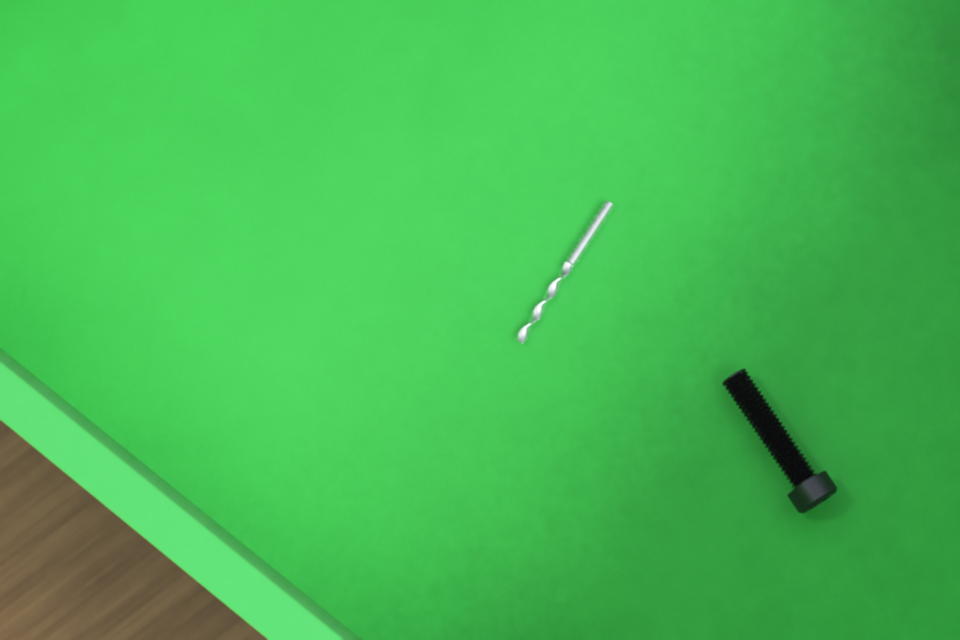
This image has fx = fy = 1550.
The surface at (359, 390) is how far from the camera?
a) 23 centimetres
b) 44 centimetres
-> b
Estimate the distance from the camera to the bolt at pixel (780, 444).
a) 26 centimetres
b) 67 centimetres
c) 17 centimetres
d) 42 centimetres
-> d
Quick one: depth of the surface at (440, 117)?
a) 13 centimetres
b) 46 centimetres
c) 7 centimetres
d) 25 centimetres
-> b
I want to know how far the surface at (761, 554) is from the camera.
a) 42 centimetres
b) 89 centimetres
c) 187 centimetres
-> a
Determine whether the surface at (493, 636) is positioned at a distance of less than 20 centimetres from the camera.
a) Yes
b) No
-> b
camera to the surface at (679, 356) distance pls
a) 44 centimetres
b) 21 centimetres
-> a
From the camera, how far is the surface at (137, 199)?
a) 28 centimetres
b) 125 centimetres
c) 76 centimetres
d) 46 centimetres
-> d
